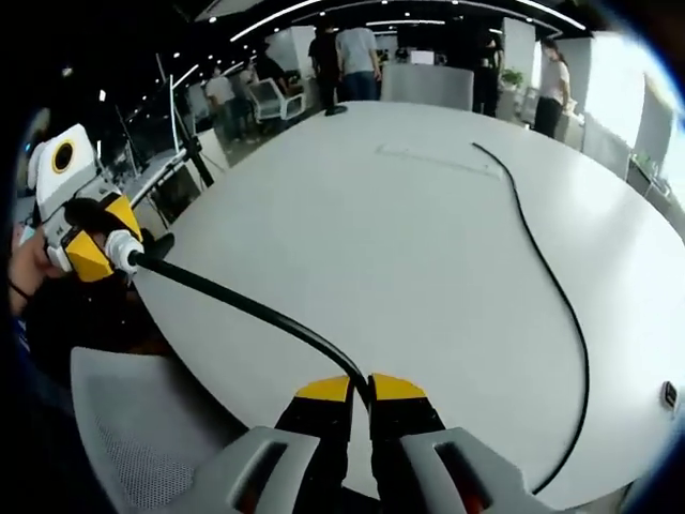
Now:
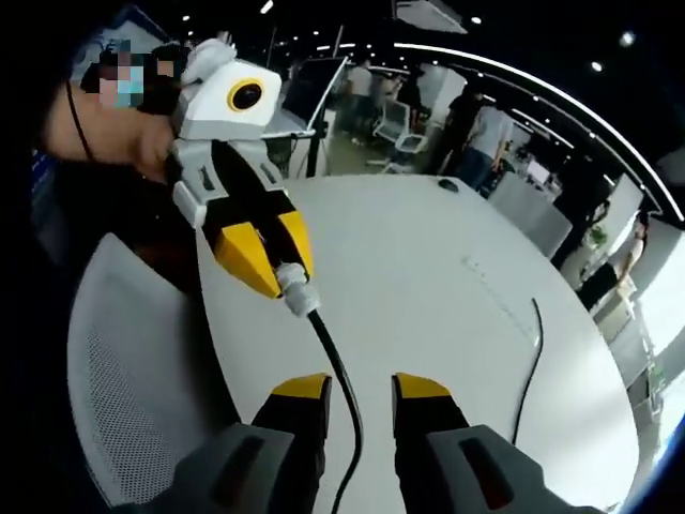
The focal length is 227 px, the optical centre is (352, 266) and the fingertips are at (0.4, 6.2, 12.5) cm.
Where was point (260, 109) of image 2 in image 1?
[79, 156]
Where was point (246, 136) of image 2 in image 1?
[82, 182]
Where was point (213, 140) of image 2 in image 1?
[63, 204]
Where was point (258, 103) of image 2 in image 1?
[74, 154]
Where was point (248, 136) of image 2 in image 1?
[84, 181]
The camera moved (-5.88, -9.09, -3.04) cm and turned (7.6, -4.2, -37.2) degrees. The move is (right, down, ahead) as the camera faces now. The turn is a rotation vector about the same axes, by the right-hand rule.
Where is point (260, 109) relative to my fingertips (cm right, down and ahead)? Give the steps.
Same point in image 1: (79, 156)
Lens distortion: too large to triangulate
Estimated depth ≈ 14.0 cm
Right of the camera ≈ -7.4 cm
Down from the camera ≈ -12.6 cm
Offset = (right, down, depth) - fingertips = (-7.4, -12.6, 14.0) - (0.4, 6.2, 12.5) = (-7.8, -18.8, 1.5) cm
Between the fingers? no
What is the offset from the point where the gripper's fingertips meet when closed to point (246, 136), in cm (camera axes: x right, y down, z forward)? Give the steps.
Same point in image 1: (82, 182)
Lens distortion: too large to triangulate
Estimated depth ≈ 15.2 cm
Right of the camera ≈ -8.8 cm
Down from the camera ≈ -10.8 cm
Offset = (right, down, depth) - fingertips = (-8.8, -10.8, 15.2) - (0.4, 6.2, 12.5) = (-9.2, -17.0, 2.7) cm
Between the fingers? no
